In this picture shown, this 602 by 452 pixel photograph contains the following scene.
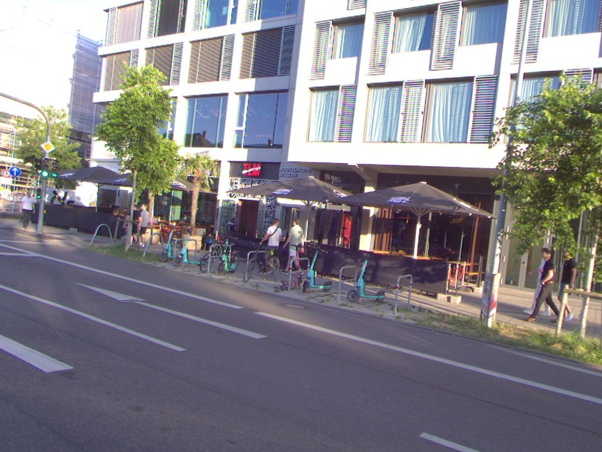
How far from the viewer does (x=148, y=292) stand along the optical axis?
376 inches

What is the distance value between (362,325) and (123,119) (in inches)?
459

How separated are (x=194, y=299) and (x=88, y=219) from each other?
16080mm

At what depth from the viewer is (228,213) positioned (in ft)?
91.9

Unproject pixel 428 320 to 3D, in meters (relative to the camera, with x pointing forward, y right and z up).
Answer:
(10.10, 2.90, -2.05)

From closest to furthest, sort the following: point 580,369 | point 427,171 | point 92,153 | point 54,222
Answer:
point 580,369, point 427,171, point 54,222, point 92,153

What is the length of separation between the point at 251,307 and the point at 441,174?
40.5 ft

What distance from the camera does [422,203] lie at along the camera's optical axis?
14.4 metres

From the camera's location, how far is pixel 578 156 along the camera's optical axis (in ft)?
27.5

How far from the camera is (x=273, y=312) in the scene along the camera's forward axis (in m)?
9.04

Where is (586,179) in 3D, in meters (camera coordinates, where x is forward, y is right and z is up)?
(8.36, 5.42, 0.85)

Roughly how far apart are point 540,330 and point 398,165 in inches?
372

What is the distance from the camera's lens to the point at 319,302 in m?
11.2

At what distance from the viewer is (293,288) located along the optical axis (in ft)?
42.2

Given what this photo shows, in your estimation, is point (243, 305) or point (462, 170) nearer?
point (243, 305)

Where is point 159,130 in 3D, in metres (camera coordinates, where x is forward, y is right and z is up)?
(17.52, -5.25, 3.41)

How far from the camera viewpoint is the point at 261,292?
12.0 m

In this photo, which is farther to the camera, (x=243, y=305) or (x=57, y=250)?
(x=57, y=250)

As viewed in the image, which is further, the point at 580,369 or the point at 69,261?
the point at 69,261

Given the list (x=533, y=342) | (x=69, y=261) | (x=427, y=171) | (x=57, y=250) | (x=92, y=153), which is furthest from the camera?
(x=92, y=153)

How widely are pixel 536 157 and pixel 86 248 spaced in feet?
50.1

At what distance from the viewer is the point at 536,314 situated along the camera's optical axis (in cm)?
1107

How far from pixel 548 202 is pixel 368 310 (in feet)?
14.7
